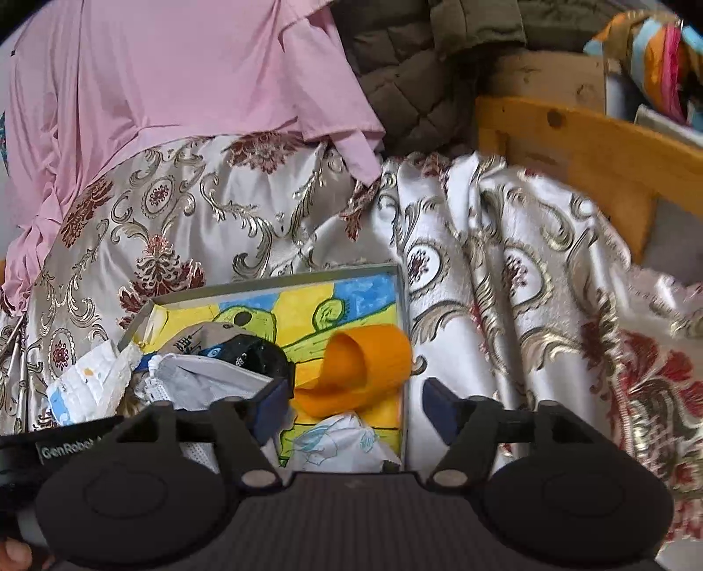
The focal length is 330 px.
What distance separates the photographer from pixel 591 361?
167 mm

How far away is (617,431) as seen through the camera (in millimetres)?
118

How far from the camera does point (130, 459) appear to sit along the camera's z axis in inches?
2.04

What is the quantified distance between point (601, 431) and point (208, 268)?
448 mm

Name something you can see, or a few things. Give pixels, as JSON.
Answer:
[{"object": "orange felt", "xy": [365, 360]}]

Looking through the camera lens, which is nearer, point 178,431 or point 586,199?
point 178,431

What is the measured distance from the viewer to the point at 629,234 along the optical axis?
9.47 inches

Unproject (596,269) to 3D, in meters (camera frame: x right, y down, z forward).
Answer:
(0.161, -0.024, 0.174)

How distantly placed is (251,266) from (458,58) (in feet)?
1.37

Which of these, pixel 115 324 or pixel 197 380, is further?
pixel 115 324

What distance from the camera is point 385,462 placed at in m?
0.17

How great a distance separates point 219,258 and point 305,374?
216 millimetres

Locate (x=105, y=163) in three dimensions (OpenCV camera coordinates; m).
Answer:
(-0.551, -0.315, 0.510)

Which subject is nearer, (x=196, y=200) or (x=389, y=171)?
(x=196, y=200)

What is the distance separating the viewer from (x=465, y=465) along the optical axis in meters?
0.06

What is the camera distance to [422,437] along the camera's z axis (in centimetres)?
20.1

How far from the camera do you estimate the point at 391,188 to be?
47.4cm

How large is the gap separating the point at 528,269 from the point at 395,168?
331 mm
